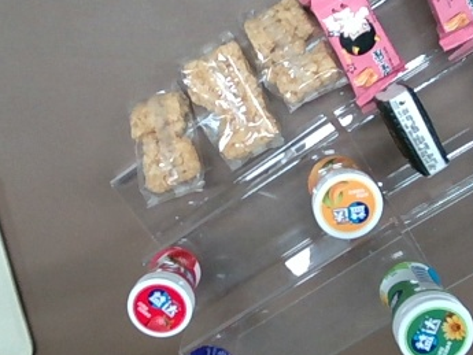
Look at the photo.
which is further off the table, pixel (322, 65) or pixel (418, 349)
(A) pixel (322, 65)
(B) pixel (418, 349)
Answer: B
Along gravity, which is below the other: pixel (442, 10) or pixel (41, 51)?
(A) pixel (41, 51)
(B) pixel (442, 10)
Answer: A
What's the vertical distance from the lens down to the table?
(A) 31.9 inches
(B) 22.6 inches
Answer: B
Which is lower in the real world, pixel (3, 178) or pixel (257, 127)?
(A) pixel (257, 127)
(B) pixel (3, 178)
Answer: B
